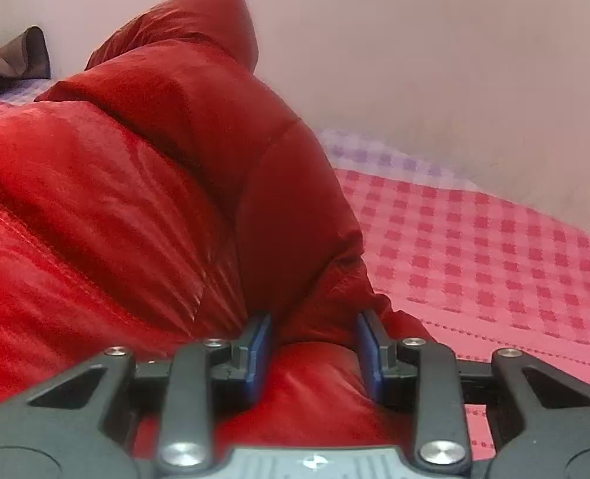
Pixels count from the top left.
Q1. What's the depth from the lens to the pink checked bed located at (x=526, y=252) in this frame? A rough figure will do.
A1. 36 cm

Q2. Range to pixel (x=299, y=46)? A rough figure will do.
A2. 47 cm

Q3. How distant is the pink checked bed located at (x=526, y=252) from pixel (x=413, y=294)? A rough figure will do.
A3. 14 cm

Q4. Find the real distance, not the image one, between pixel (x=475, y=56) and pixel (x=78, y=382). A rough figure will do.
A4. 45 cm

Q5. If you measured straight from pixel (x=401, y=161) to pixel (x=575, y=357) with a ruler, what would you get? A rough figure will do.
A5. 27 cm

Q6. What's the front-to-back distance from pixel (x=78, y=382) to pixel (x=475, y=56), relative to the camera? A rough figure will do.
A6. 32 cm

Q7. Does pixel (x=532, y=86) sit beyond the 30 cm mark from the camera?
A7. yes

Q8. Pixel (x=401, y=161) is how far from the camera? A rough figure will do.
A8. 46 cm

